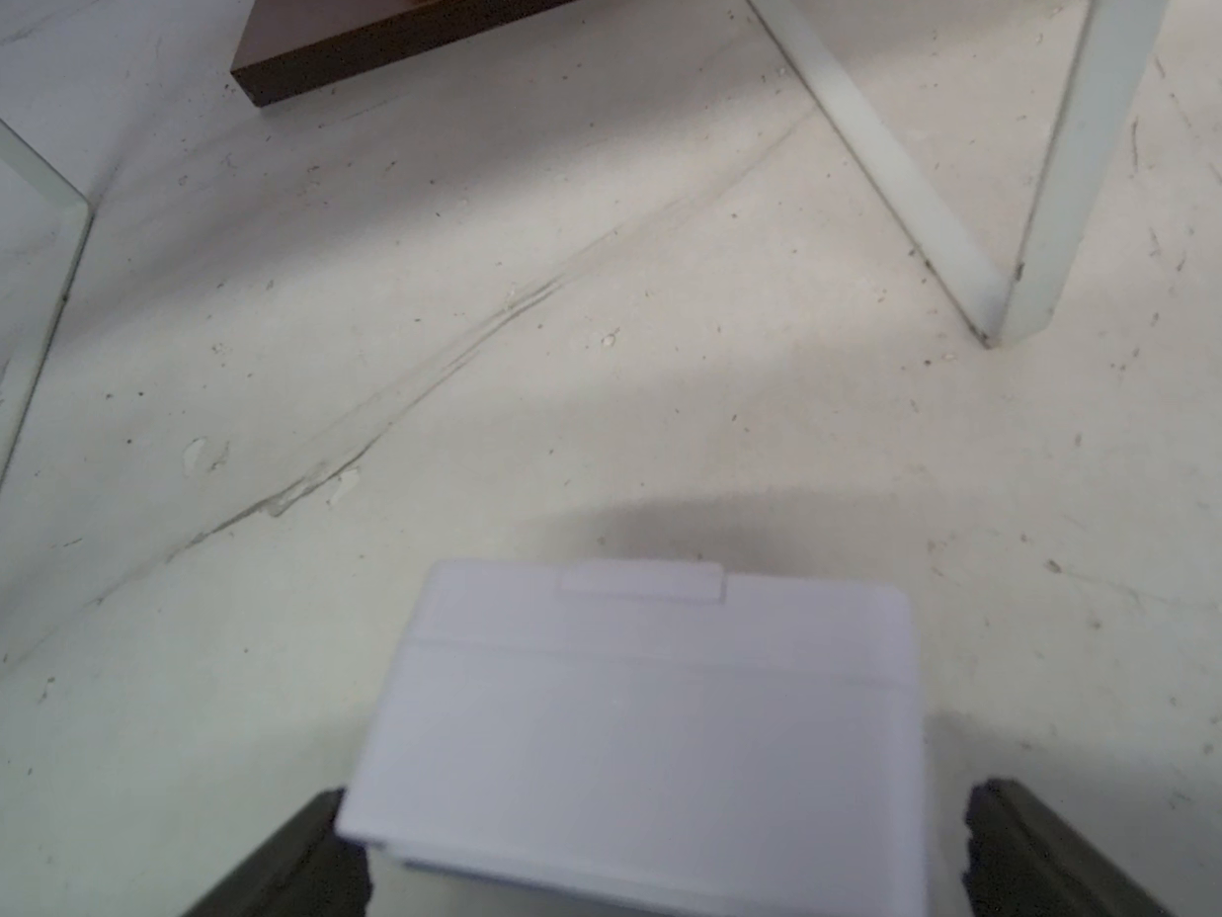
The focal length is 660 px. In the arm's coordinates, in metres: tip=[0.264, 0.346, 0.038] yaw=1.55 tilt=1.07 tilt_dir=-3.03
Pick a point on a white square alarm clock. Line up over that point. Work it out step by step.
White square alarm clock: at (647, 745)
Where the gripper would land: (665, 820)
Error right in the picture ≈ 0.007 m, ignoring height (the point only appears left of the landing spot because of the viewpoint)
Error up in the picture ≈ 0.003 m
Picture right, in the arm's axes = (cos(yaw), sin(yaw)) = (cos(1.55), sin(1.55)) = (0.021, 1.000)
Picture up, in the arm's axes = (-sin(yaw), cos(yaw)) = (-1.000, 0.021)
Move = error right × picture right + error up × picture up = 0.007 × (0.021, 1.000) + 0.003 × (-1.000, 0.021) = (-0.003, 0.007) m
Goal = tip + move = (0.264, 0.346) + (-0.003, 0.007) = (0.261, 0.353) m
Distance to move = √((-0.003)² + 0.007²) = 0.008 m
Lined up before the move (within 0.02 m)? 0.008 < 0.02, so yes
